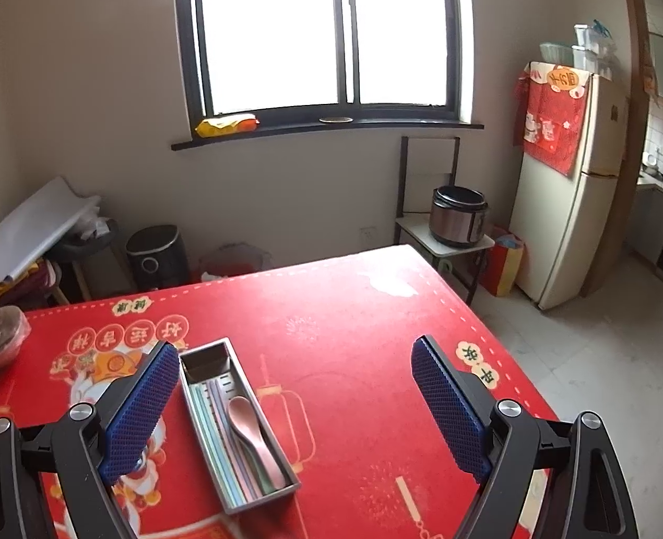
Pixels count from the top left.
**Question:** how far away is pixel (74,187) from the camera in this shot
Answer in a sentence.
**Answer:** The camera is separated from pixel (74,187) by 1.025m.

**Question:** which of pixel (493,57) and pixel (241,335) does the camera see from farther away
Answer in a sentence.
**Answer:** In terms of distance to the camera, between pixel (493,57) and pixel (241,335) the larger belongs to pixel (493,57).

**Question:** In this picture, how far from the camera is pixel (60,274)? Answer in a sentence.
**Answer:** The estimated depth of pixel (60,274) from the camera is 0.810m.

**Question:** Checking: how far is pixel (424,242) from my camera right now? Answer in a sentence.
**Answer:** The distance between the camera and pixel (424,242) comes out to 1.442m.

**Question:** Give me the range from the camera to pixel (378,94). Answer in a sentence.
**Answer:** The depth at pixel (378,94) is 1.426m.

